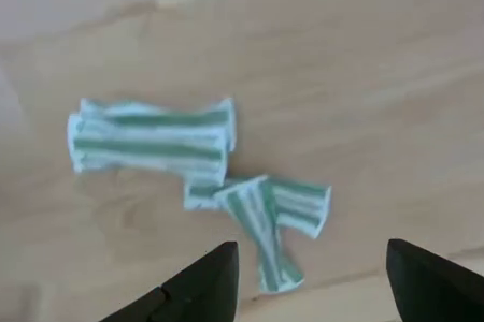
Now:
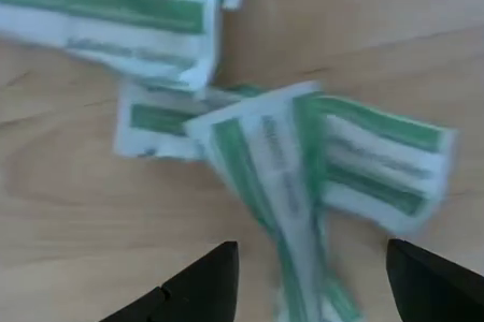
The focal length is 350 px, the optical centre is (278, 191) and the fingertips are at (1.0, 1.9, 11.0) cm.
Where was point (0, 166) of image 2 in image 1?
[123, 215]
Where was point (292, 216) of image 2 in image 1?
[263, 230]
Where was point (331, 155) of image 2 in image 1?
[277, 203]
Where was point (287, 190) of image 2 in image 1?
[260, 219]
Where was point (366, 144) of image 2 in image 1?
[292, 197]
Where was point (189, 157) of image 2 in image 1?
[215, 207]
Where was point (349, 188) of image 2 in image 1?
[287, 216]
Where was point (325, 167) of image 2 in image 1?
[275, 208]
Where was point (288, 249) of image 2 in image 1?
[262, 246]
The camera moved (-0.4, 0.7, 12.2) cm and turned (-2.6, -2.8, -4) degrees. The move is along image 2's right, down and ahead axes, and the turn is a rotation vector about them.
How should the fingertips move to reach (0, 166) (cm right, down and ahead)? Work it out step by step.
In image 1: (123, 215)
Lens distortion: small
With the camera's turn undone = (123, 215) rotated by (2.6, 2.8, 4) degrees = (143, 189)
Disparity in x = 143 − 0 = 143 px
Pixels from centre = 143 − 278 = -135 px
Depth = (focal length × move right − pixels from centre × move ahead) / disparity = (350 × (-0.4) − (-135) × 12.2) / 143 = (-140 − (-1647)) / 143 = 1507 / 143 = 10.5 cm
Right of the camera = (x − centre x) × depth / focal length = (0 − 278) × 10.5 / 350 = -8.3 cm
Down from the camera = (y − centre y) × depth / focal length = (166 − 191) × 10.5 / 350 = -0.8 cm
From the fingertips = (right, down, depth) − fingertips = (-8.3, -0.8, 10.5) − (1.0, 1.9, 11.0) = (-9.3, -2.7, -0.5) cm
Between the fingers? no
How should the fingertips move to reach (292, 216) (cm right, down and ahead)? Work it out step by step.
In image 1: (263, 230)
Lens distortion: small, but the parallax is too slight for a reliable depth
Depth ≈ 9.8 cm
Right of the camera = (x − centre x) × depth / focal length = (292 − 278) × 9.8 / 350 = 0.4 cm
Down from the camera = (y − centre y) × depth / focal length = (216 − 191) × 9.8 / 350 = 0.7 cm
From the fingertips = (right, down, depth) − fingertips = (0.4, 0.7, 9.8) − (1.0, 1.9, 11.0) = (-0.6, -1.2, -1.2) cm
Between the fingers? maybe
